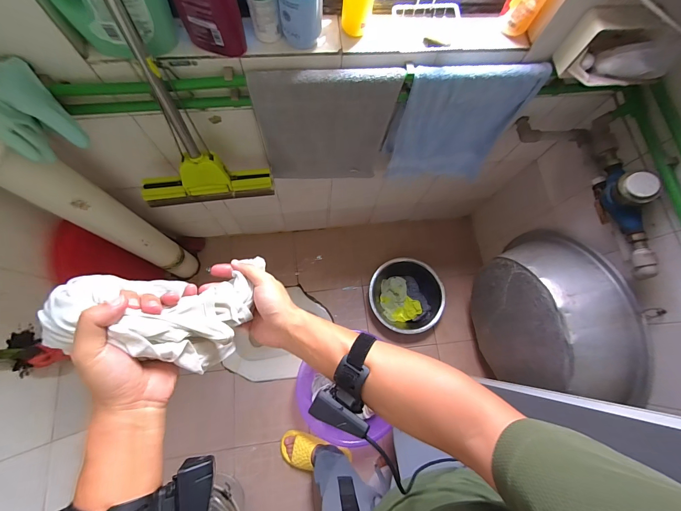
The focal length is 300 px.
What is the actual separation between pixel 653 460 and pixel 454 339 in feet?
2.912

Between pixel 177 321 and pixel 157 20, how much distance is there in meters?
0.520

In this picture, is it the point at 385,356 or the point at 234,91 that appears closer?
the point at 385,356

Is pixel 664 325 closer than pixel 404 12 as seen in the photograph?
No

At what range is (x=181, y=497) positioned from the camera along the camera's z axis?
27.1 centimetres

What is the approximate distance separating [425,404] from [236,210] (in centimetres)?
108.8

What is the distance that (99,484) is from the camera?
9.79 inches

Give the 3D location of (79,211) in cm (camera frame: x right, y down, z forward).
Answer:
(-61.7, -10.5, 72.0)

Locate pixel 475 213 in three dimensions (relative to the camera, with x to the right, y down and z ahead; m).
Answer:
(0.645, -0.202, 1.454)

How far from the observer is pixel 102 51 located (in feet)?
1.796

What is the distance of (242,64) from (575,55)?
65.9 centimetres

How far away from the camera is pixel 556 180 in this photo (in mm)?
987

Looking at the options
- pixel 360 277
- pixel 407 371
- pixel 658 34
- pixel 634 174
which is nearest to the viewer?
pixel 407 371

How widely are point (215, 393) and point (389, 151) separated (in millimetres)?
1165

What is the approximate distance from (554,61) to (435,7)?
0.289 meters

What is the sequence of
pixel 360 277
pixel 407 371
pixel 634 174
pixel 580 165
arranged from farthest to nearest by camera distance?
pixel 360 277 > pixel 580 165 > pixel 634 174 > pixel 407 371

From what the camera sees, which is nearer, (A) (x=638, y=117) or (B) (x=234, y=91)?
(B) (x=234, y=91)

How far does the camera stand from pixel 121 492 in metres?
0.250

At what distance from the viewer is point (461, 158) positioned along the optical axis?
98.1cm

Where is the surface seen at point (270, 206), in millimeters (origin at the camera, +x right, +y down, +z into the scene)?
(-278, -193, 1210)

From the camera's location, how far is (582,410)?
2.040 feet

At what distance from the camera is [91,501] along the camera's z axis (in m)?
0.241

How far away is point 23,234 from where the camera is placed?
28.52 inches
